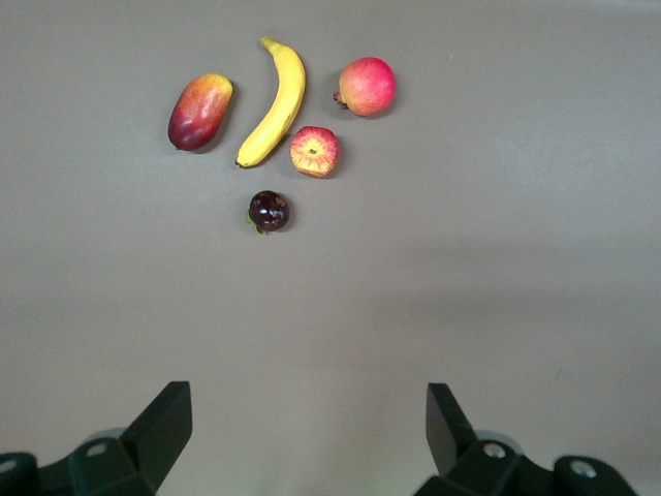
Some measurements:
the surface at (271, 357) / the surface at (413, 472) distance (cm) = 31.7
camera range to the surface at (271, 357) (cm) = 66.2
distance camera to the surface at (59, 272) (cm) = 65.1
